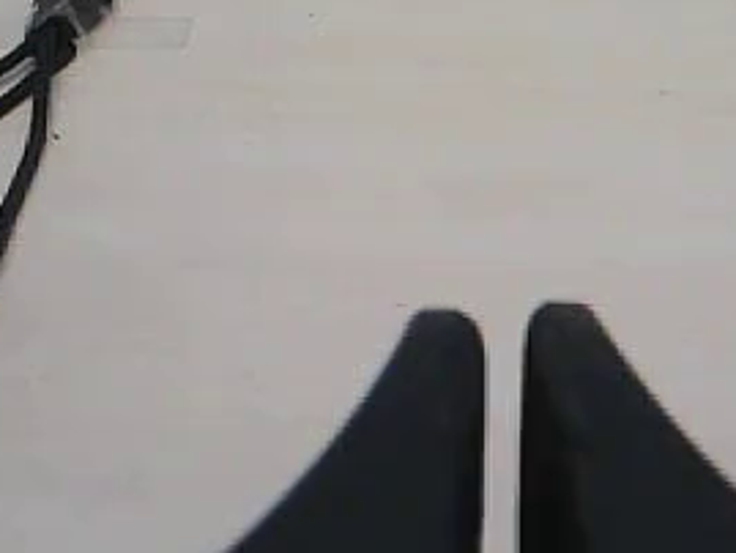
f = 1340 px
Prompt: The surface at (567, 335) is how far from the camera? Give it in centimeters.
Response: 10.9

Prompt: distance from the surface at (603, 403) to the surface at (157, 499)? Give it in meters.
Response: 0.317

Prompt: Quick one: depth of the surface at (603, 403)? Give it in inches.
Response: 3.8

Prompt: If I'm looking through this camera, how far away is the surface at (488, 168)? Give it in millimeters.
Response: 532

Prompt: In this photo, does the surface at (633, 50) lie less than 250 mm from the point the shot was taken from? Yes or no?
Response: No.

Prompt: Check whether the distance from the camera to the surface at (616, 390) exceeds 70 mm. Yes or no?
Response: Yes.

